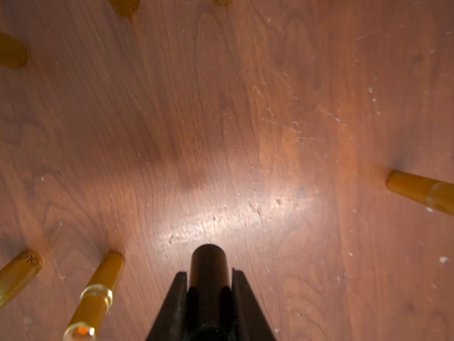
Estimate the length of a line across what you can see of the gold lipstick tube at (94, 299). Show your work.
True size ~ 1.9 cm
Edges: (81, 293), (110, 306)
Size in pixels = sqrt((110 - 81)**2 + (306 - 293)**2) = 32 px
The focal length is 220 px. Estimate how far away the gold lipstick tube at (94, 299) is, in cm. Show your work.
Distance = focal length * true size / size in pixels = 220 * 1.9 / 32 = 13.1 cm
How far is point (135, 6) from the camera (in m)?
0.14
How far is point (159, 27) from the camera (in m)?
0.14
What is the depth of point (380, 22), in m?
0.16
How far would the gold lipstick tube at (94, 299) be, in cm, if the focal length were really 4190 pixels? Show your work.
Distance = focal length * true size / size in pixels = 4190 * 1.9 / 32 = 248.8 cm
